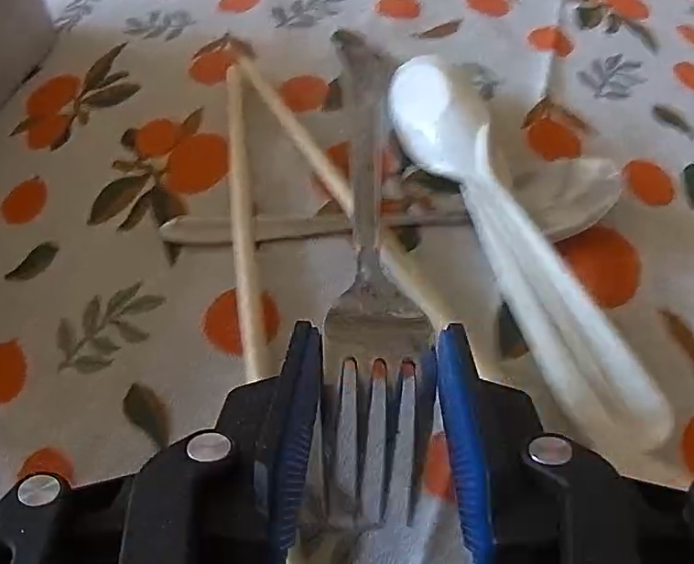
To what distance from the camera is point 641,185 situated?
0.573 ft

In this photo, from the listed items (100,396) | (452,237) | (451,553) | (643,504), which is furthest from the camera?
(452,237)

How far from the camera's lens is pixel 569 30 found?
220mm

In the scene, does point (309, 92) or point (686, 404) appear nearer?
point (686, 404)

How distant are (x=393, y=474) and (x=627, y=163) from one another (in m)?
0.13

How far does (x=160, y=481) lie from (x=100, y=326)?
0.10 meters

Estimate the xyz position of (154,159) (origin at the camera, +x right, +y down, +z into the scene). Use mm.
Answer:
(-69, -42, 190)

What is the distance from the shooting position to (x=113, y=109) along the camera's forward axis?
0.20m

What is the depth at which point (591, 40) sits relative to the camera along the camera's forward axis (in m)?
0.22

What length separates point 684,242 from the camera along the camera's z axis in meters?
0.16

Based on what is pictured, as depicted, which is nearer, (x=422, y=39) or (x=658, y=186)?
(x=658, y=186)

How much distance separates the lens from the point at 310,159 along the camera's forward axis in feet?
0.60

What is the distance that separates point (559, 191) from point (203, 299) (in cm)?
11.4

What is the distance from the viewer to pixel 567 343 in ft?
0.47

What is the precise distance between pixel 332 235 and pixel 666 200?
11.5 cm

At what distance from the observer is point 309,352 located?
0.374ft

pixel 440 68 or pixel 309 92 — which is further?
pixel 309 92

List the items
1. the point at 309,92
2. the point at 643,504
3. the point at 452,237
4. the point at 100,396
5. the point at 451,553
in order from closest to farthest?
1. the point at 643,504
2. the point at 451,553
3. the point at 100,396
4. the point at 452,237
5. the point at 309,92

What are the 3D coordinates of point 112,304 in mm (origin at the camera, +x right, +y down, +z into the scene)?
(-71, 8, 161)

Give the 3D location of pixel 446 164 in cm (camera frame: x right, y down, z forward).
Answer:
(3.0, -3.6, 16.9)

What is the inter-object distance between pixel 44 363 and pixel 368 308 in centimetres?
9.9

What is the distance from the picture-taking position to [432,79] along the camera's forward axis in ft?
0.57

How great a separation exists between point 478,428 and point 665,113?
0.17m
